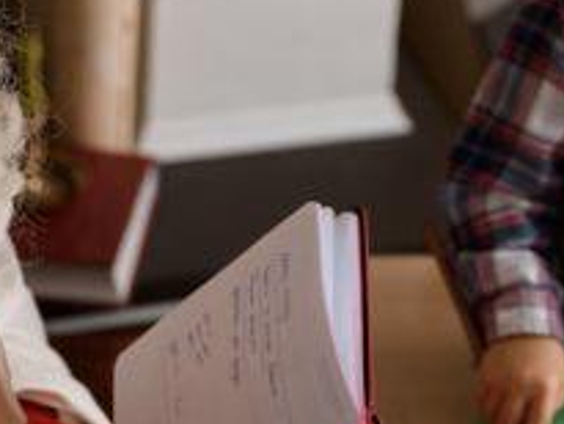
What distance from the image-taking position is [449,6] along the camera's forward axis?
2812mm

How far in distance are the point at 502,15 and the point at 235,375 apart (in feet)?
4.57

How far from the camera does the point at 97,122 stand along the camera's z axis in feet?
8.42

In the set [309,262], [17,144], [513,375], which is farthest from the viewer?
[513,375]

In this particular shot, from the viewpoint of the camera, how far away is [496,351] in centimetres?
186

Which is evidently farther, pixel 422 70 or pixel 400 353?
pixel 422 70

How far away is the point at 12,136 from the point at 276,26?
1225 mm

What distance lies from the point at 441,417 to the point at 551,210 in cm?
20

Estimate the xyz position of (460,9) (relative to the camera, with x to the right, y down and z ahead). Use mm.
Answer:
(216, -245, 2736)

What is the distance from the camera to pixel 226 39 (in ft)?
8.90

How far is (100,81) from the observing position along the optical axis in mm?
2533

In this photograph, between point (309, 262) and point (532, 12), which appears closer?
point (309, 262)

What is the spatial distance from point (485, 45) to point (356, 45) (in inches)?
8.0

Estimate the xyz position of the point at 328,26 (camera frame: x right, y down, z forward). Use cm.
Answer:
(6, -23, 276)

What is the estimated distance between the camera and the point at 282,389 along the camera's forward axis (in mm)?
1238

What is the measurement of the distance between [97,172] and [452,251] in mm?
642

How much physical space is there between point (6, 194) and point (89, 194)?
3.12 feet

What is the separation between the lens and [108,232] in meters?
2.41

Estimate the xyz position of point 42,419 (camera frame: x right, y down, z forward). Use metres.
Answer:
(-0.17, 0.15, 1.63)

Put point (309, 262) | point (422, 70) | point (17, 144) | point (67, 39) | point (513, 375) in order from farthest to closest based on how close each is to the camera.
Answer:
point (422, 70)
point (67, 39)
point (513, 375)
point (17, 144)
point (309, 262)

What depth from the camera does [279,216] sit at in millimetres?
2652

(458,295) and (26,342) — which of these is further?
(458,295)

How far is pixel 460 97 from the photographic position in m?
2.85
